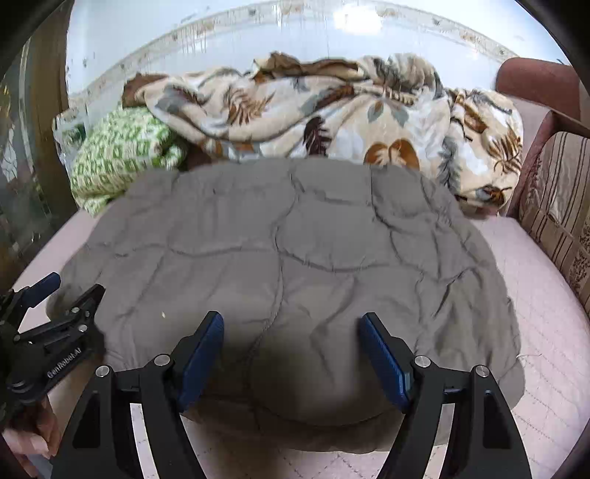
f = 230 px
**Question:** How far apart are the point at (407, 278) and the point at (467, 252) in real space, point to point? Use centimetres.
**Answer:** Roughly 8.8 cm.

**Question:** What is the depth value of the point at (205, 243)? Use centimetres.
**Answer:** Roughly 17.5 cm.

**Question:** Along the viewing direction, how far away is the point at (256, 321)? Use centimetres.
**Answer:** Roughly 13.2 cm.

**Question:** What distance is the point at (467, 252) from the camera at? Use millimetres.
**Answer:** Roughly 173 mm.

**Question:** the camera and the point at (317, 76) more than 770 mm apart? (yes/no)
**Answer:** No.

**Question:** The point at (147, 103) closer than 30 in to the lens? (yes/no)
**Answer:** Yes.

